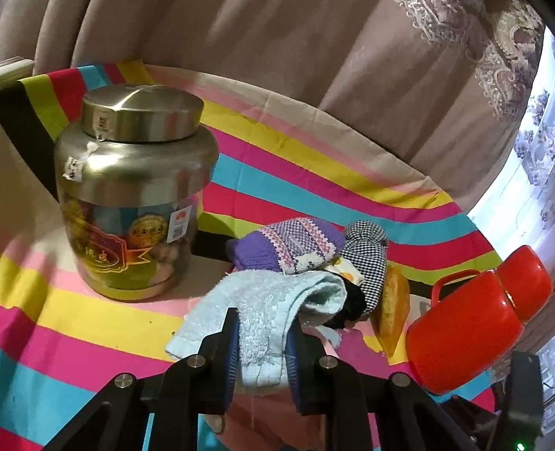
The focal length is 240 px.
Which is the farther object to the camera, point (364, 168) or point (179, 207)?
point (364, 168)

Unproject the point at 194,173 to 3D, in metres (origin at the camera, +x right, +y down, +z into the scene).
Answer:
(-0.056, -0.037, 0.156)

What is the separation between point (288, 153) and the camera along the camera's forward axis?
0.467 m

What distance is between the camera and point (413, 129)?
1.586 feet

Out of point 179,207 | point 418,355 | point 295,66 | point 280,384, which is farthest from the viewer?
point 295,66

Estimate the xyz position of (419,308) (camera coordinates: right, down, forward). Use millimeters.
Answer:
(268, 144, 374)

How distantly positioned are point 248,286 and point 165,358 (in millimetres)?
112

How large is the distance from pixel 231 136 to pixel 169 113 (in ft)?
1.001

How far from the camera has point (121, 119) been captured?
112mm

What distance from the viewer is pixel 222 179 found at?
1.294 ft

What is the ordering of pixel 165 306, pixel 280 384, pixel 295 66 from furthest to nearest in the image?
1. pixel 295 66
2. pixel 165 306
3. pixel 280 384

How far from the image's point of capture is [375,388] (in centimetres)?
6.3

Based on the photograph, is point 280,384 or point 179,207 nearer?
point 280,384

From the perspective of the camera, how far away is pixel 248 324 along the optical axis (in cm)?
11.5

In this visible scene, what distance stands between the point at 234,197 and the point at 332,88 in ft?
0.966

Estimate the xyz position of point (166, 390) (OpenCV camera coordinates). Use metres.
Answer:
(-0.032, 0.048, 0.054)

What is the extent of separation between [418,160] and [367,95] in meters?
0.249

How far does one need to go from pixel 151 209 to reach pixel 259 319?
0.096m

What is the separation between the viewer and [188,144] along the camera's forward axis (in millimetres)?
153

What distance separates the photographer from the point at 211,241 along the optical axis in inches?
11.51

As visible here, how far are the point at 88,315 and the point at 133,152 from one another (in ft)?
0.498

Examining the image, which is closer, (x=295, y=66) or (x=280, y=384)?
(x=280, y=384)

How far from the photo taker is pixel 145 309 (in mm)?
190
